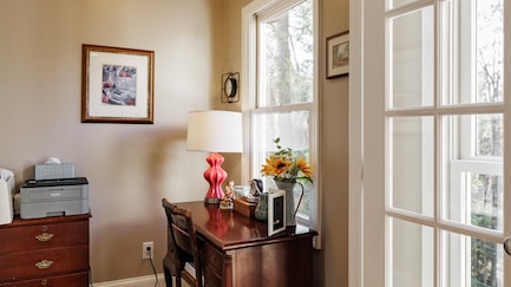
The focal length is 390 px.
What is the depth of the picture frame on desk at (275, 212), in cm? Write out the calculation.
Edge pixels: (276, 189), (276, 233)
Actual size ~ 22.0 cm
Apparent size = 233 - 189 = 44 px
Depth = focal length * actual size / apparent size = 390 * 22.0 / 44 = 195.0 cm
